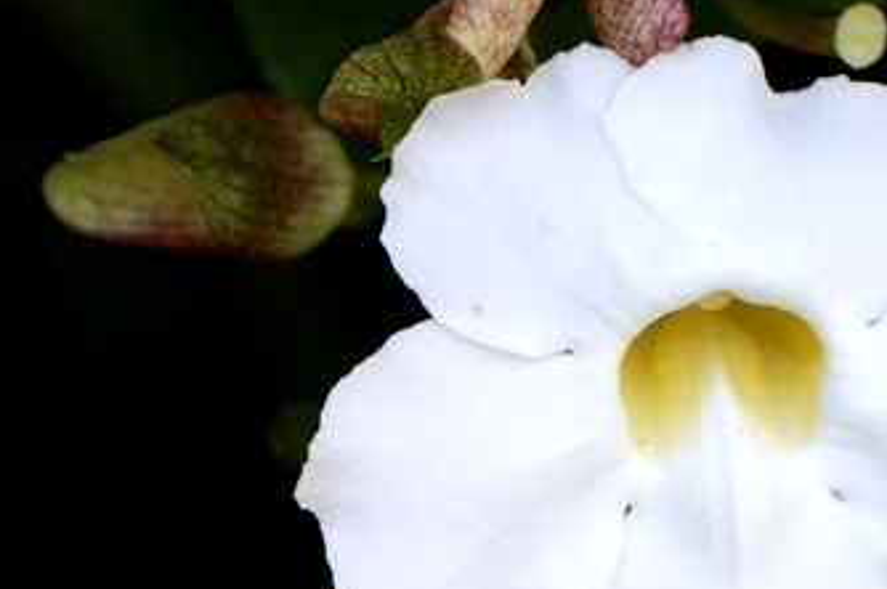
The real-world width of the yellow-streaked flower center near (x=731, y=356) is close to 1.7 cm.
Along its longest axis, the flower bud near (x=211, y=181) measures 2.6 cm.
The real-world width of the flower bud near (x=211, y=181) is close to 1.3 cm.
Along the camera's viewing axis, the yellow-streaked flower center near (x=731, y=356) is 27.7 cm out.
